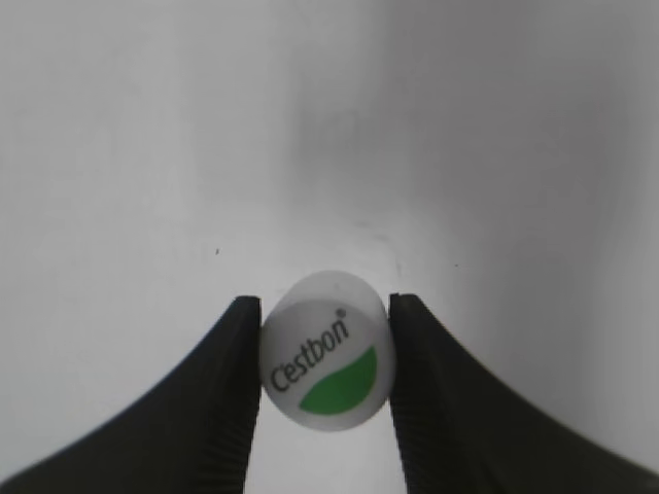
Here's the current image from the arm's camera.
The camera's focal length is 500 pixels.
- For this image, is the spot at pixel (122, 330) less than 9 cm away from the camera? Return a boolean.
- False
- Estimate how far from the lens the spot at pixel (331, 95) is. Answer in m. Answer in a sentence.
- The spot at pixel (331, 95) appears at a camera distance of 0.166 m.
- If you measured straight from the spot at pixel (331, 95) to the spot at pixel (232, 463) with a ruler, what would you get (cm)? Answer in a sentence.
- The spot at pixel (331, 95) and the spot at pixel (232, 463) sit about 11.7 cm from each other.
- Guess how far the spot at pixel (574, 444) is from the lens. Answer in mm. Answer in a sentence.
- In camera coordinates, the spot at pixel (574, 444) has a depth of 65 mm.
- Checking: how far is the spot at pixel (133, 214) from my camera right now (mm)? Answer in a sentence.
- From the lens, the spot at pixel (133, 214) is about 185 mm away.
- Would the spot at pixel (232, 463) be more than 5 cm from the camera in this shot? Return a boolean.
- True
